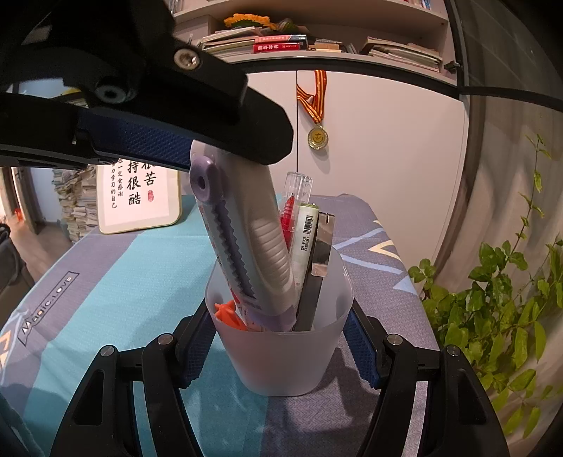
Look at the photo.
- Point (300,96) — depth (m)? A rough figure will do. Return JSON.
- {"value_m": 0.48}
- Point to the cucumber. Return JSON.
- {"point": null}
- At which pixel can you see a white cabinet, and how far away, in m? Return JSON.
- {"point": [387, 169], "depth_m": 0.55}
- Please tell me the depth of the framed calligraphy panel as seen from the camera. Answer in m. A rough figure will do. Return JSON.
- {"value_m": 0.33}
